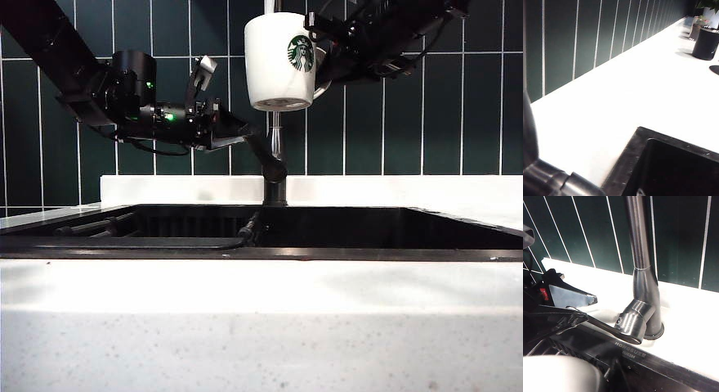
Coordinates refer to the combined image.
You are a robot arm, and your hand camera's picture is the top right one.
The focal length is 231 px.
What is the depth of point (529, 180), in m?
0.151
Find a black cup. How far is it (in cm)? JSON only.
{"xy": [707, 43], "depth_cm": 81.2}
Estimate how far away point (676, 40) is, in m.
1.102
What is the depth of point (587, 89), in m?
0.432
